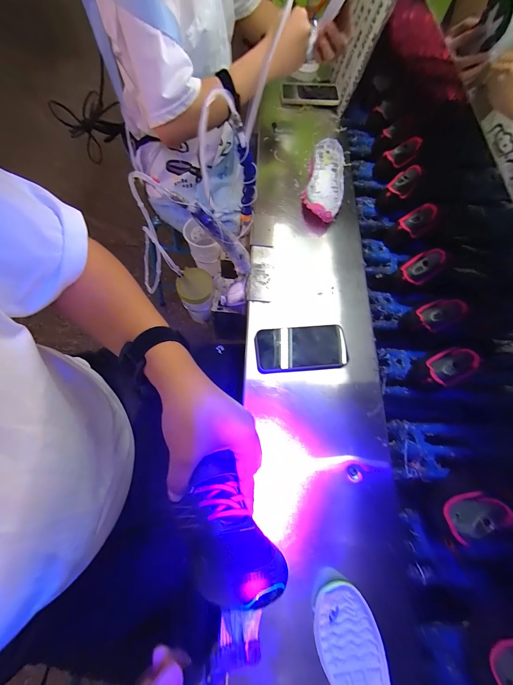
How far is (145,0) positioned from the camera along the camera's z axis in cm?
42.5

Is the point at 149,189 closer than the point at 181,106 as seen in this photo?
No

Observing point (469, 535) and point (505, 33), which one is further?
point (505, 33)

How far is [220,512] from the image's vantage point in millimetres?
236

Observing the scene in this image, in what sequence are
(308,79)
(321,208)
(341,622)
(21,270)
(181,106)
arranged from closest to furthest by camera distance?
1. (21,270)
2. (341,622)
3. (181,106)
4. (321,208)
5. (308,79)

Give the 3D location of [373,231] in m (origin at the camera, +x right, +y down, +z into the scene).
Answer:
(0.302, -0.285, 0.688)

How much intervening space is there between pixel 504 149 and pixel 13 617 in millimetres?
1249

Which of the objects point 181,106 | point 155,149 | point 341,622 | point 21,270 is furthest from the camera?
point 155,149

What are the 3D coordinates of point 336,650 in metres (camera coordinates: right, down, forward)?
(0.101, 0.389, 0.338)

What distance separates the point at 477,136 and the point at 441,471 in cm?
84.5

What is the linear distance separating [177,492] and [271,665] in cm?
110.5

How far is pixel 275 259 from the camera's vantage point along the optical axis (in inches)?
22.19

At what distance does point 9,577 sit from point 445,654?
0.550 meters

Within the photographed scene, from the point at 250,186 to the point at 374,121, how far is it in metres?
0.574

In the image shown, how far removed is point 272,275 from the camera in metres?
0.546

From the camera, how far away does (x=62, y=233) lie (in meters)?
0.256

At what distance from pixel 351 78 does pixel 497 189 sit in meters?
0.523

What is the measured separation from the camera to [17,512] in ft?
0.676

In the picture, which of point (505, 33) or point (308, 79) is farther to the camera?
point (308, 79)

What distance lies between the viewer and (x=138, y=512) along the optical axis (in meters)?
0.438

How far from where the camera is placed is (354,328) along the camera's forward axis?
0.518 m

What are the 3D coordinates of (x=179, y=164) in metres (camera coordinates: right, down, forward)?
(-0.200, -0.463, 0.696)

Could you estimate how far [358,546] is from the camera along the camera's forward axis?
81.9cm
